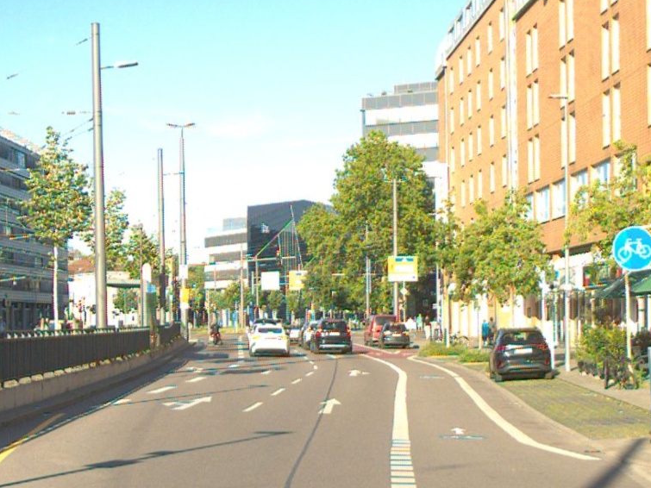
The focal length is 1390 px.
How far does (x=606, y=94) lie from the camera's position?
201 feet

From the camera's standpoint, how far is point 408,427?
23.4m

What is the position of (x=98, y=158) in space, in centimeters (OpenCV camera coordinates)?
(-672, -241, 4110)

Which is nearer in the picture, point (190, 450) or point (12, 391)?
point (190, 450)

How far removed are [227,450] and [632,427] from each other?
25.8ft

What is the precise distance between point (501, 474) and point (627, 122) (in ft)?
143

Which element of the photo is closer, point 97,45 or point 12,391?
point 12,391

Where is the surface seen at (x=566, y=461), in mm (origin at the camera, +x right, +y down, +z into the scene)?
(2968, 2562, 17200)

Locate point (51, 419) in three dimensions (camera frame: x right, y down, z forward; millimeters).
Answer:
(-4779, 2914, 24005)

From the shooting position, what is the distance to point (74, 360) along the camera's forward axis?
33.0 metres

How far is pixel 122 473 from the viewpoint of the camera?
14.7m

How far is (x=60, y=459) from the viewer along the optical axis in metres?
16.3

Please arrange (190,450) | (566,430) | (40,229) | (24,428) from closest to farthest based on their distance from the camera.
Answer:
1. (190,450)
2. (24,428)
3. (566,430)
4. (40,229)

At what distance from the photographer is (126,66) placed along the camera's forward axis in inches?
1627

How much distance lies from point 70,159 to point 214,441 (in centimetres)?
1735

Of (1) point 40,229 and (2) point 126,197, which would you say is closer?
(1) point 40,229

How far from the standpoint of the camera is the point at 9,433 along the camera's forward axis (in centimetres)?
2087

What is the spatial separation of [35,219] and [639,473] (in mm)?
22174

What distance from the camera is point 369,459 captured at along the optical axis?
55.9ft

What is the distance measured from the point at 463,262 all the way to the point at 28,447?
133 feet

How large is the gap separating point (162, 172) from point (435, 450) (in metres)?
53.7

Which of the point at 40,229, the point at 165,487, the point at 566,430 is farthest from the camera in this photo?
the point at 40,229

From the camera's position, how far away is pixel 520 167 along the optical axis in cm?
7877
